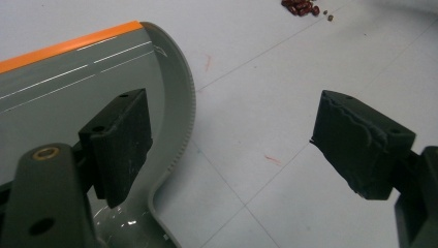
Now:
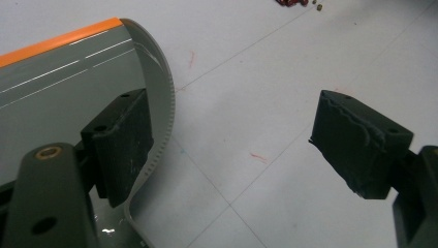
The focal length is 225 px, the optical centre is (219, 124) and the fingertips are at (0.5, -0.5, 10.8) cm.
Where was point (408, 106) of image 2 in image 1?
[417, 114]
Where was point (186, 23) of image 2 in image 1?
[203, 28]
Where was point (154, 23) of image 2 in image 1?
[172, 27]
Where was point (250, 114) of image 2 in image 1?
[264, 117]
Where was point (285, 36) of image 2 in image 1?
[298, 44]
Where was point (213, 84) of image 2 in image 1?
[228, 87]
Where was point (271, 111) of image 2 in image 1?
[284, 115]
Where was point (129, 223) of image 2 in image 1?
[152, 216]
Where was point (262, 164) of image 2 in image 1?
[276, 167]
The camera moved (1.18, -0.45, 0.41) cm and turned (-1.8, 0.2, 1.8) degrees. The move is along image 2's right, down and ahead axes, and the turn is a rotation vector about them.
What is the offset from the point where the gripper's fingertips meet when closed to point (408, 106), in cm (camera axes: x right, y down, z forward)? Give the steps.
Match in image 1: (417, 114)
Lens distortion: small
Without the rotation = (417, 114) rotated by (1.8, -0.2, -1.8) degrees = (416, 101)
Shift in x = 416 − 408 = 8 px, too small to triangulate
Depth ≈ 22.3 cm
Right of the camera ≈ 19.0 cm
Down from the camera ≈ -1.7 cm
Offset = (right, down, depth) − fingertips = (19.0, -1.7, 22.3) − (0.5, -0.5, 10.8) = (18.5, -1.2, 11.5) cm
Between the fingers? no
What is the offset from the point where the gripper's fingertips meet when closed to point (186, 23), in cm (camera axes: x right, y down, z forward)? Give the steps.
Match in image 1: (203, 28)
Lens distortion: small
Without the rotation = (203, 28) rotated by (1.8, -0.2, -1.8) degrees = (199, 20)
Shift in x = 199 − 186 = 13 px
Pixels from centre = 199 − 219 = -20 px
Depth = (focal length × move right − pixels from centre × move ahead) / shift = (225 × 1.18 − (-20) × 0.41) / 13 = (265.5 − (-8.2)) / 13 = 273.7 / 13 = 21.1 cm
Right of the camera = (x − centre x) × depth / focal length = (186 − 219) × 21.1 / 225 = -3.1 cm
Down from the camera = (y − centre y) × depth / focal length = (23 − 124) × 21.1 / 225 = -9.5 cm
Offset = (right, down, depth) − fingertips = (-3.1, -9.5, 21.1) − (0.5, -0.5, 10.8) = (-3.6, -9.0, 10.3) cm
Between the fingers? no
